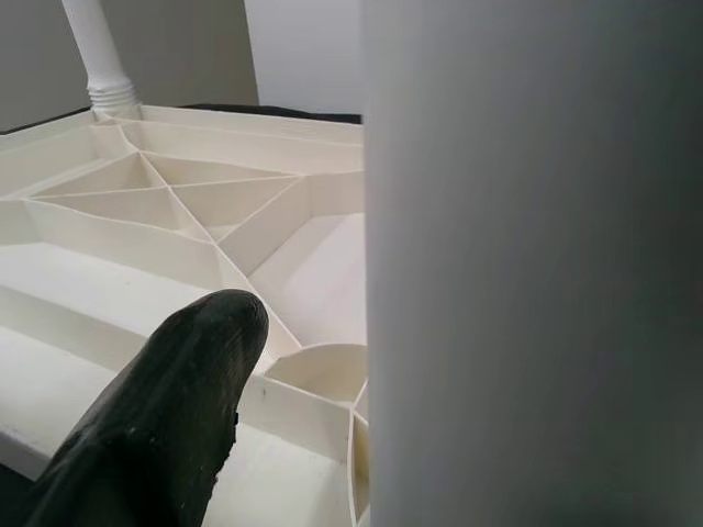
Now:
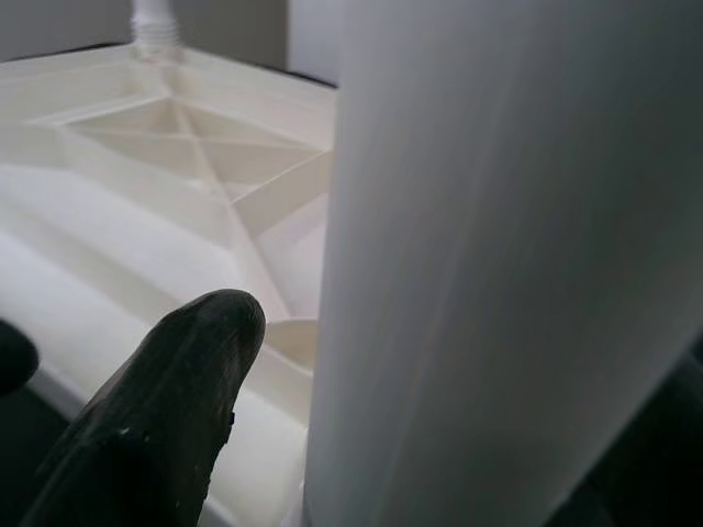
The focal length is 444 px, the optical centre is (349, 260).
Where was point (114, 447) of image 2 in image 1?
on the gripper
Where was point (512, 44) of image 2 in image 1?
out of view
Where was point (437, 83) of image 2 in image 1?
out of view
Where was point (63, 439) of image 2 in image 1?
on the gripper
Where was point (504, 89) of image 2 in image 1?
out of view
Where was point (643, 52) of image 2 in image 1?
out of view
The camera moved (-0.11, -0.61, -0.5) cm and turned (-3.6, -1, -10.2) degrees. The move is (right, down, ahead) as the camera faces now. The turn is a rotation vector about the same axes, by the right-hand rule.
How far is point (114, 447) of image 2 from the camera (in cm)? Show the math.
Same point in image 1: it moves with the camera, so can't triangulate
Depth by eye ≈ 5.5 cm
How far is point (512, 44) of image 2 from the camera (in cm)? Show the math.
Same point in image 1: out of view, so can't triangulate
Depth by eye ≈ 3.6 cm
